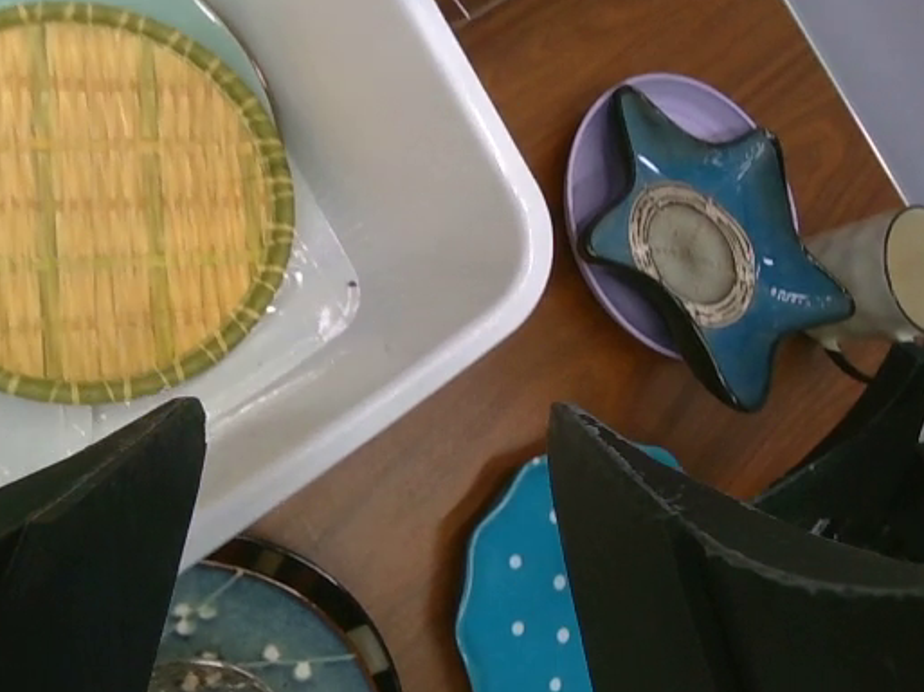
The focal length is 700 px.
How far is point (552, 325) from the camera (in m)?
0.452
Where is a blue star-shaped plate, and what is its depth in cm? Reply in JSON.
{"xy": [699, 231], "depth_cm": 48.5}
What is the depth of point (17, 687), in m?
0.077
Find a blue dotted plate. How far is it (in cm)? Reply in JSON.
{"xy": [519, 640], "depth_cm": 40.0}
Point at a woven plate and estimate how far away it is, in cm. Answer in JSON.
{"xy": [67, 184], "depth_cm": 31.6}
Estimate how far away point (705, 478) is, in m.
0.479
